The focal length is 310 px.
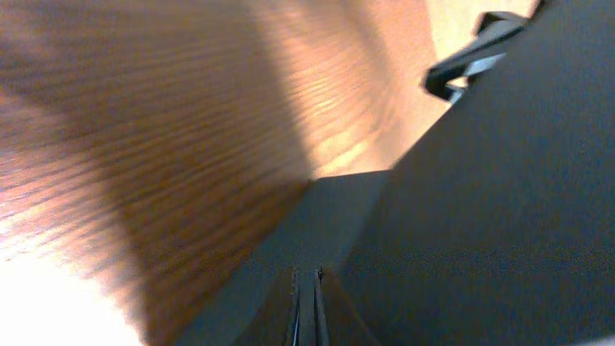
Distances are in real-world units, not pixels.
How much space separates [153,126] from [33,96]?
0.056m

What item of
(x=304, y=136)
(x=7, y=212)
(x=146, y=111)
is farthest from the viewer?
(x=304, y=136)

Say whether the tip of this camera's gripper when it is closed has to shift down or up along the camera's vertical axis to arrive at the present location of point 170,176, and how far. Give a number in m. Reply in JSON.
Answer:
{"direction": "up", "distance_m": 0.032}

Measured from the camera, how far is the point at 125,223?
168 millimetres

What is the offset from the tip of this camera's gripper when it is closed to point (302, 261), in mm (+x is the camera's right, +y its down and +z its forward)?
(-4, 23, 107)

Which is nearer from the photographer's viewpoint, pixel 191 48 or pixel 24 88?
pixel 24 88

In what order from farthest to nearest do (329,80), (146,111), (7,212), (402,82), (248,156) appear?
(402,82)
(329,80)
(248,156)
(146,111)
(7,212)

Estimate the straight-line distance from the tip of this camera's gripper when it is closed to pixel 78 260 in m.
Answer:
0.124

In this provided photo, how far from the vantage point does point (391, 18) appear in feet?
1.848

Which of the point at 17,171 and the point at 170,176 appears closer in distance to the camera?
the point at 17,171

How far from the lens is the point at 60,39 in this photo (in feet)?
0.494

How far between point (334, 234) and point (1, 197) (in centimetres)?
17.4

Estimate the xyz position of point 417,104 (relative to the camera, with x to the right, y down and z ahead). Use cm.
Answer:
(22.3, -14.4, 64.8)

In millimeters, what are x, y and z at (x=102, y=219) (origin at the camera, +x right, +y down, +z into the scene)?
(-107, 24, 159)

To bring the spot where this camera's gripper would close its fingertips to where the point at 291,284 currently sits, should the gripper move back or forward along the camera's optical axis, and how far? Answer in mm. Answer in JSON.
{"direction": "back", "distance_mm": 17}

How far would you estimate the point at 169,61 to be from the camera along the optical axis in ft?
0.648

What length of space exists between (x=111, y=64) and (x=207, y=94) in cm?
6.2

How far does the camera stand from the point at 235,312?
0.181 meters

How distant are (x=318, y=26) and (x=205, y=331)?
0.318m

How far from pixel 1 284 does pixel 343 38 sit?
0.387m

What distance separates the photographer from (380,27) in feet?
1.671

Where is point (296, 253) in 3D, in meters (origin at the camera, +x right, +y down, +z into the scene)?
(-0.009, 0.054, 0.214)

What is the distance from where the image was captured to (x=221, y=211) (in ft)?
0.725

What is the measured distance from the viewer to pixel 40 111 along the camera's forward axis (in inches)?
5.61

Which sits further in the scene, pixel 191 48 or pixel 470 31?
pixel 470 31

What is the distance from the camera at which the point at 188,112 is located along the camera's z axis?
8.11 inches

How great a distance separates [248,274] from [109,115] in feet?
0.423
